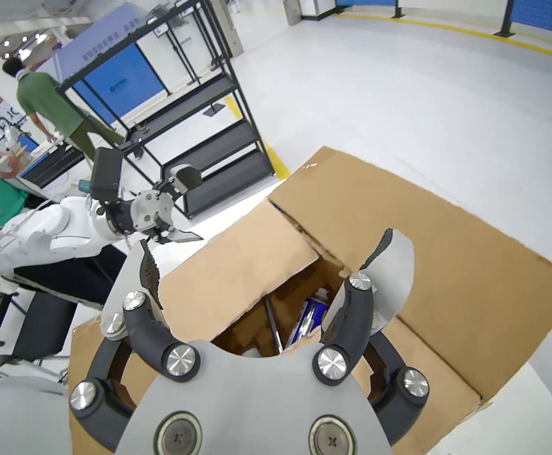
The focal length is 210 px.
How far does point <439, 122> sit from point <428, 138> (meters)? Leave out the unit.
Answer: 0.19
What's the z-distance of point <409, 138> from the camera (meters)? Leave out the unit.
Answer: 1.33
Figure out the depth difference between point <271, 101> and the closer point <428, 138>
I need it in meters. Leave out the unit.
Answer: 1.02
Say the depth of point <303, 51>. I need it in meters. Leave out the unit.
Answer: 2.81
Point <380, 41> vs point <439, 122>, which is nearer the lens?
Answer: point <439, 122>
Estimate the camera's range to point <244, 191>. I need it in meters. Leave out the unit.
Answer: 1.69
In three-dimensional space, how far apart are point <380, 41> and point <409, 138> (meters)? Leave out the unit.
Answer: 1.84
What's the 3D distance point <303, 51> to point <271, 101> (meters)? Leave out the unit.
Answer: 1.27
